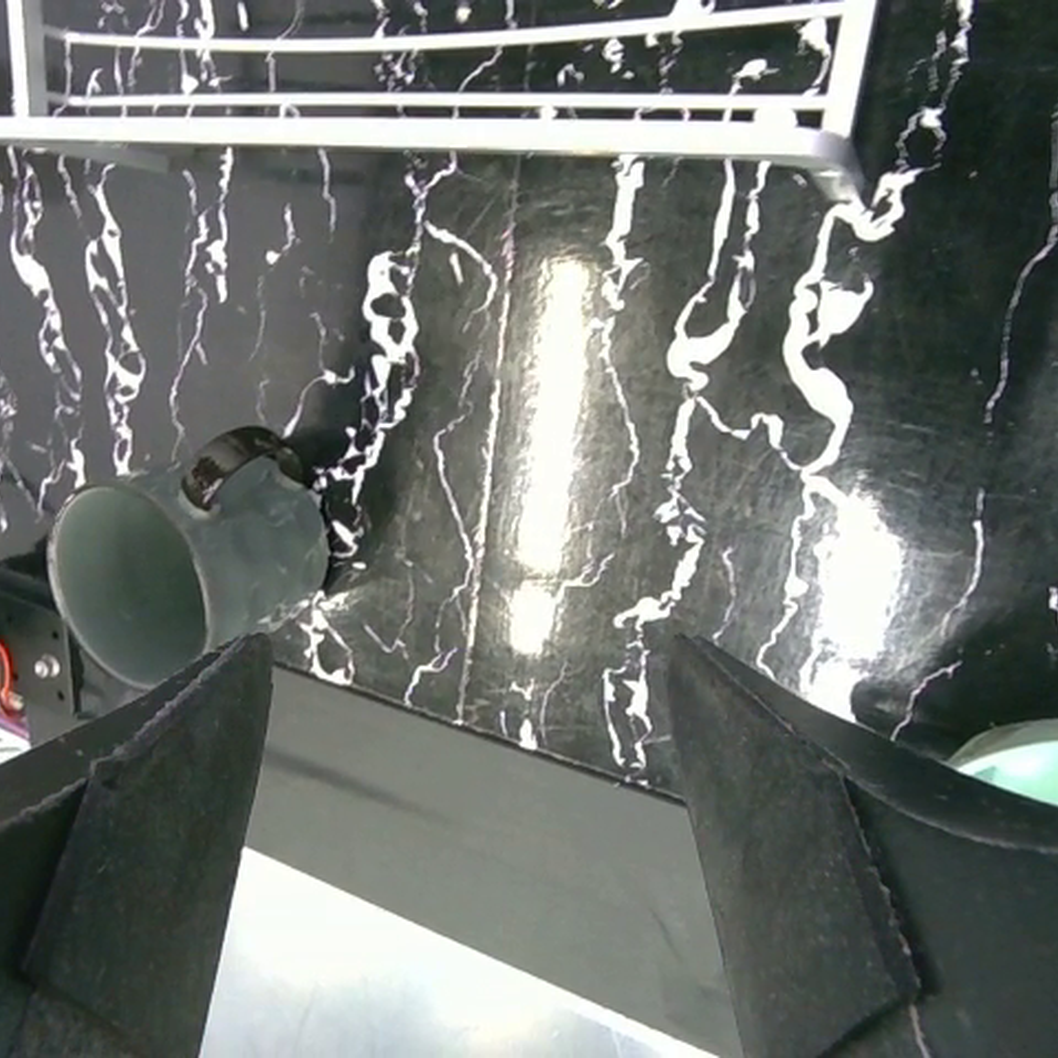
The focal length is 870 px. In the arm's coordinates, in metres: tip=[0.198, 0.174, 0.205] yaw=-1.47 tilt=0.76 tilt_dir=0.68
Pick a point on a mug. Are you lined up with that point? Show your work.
Mug: pixel (137, 594)
Going straight down, the gripper lands at: (718, 471)
Offset right in the image: about -0.234 m
Offset up in the image: about -0.062 m
Image right, in the arm's axes = (cos(yaw), sin(yaw)) = (cos(-1.47), sin(-1.47)) = (0.101, -0.995)
Image up, in the arm's axes = (-sin(yaw), cos(yaw)) = (0.995, 0.101)
Move = offset right * image right + offset up * image up = -0.234 * (0.101, -0.995) + (-0.062) * (0.995, 0.101) = (-0.085, 0.227) m
Target = tip + move = (0.198, 0.174) + (-0.085, 0.227) = (0.113, 0.401) m
Distance to move = sqrt((-0.085)^2 + 0.227^2) = 0.242 m
Lined up (within 0.02 m)? 0.242 >= 0.02, so no
